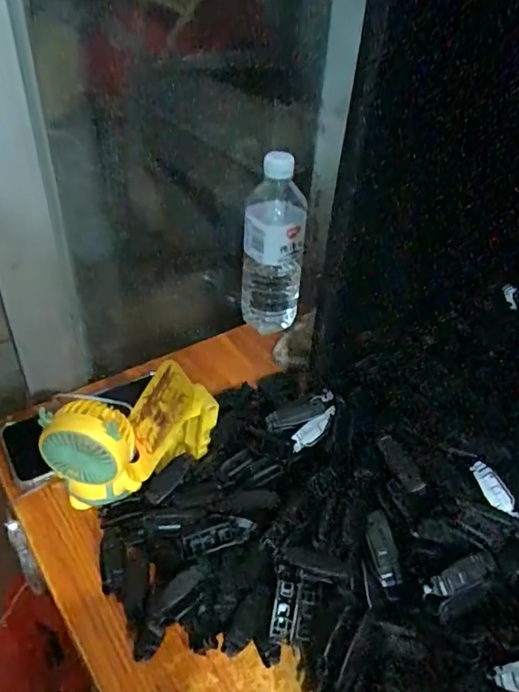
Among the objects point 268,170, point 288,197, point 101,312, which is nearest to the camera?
point 268,170

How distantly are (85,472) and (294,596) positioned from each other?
0.182m

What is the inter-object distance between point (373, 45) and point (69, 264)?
0.553 m

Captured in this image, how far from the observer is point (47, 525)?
439 millimetres

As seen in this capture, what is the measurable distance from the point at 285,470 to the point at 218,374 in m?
0.198

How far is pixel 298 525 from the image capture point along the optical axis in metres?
0.387

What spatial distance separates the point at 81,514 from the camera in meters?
0.441

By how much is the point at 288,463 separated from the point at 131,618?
0.525 ft

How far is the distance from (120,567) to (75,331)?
585 millimetres

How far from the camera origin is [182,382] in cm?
42.7

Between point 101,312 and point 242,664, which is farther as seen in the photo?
point 101,312

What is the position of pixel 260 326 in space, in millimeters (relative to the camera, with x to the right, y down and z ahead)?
(2, -25, 684)

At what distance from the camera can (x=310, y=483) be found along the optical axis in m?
0.403

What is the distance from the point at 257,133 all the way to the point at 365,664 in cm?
45.1

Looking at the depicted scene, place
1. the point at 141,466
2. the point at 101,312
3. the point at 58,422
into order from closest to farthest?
the point at 58,422, the point at 141,466, the point at 101,312

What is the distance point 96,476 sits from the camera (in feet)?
1.339

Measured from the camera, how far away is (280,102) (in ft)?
1.579

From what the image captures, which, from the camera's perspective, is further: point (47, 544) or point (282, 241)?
point (282, 241)

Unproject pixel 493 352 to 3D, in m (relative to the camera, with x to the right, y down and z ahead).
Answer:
(0.202, 0.005, 0.454)

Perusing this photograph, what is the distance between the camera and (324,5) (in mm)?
378

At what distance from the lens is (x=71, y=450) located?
0.394 metres

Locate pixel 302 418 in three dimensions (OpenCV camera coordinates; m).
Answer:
(0.036, 0.060, 0.437)

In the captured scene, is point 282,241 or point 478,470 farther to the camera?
point 282,241
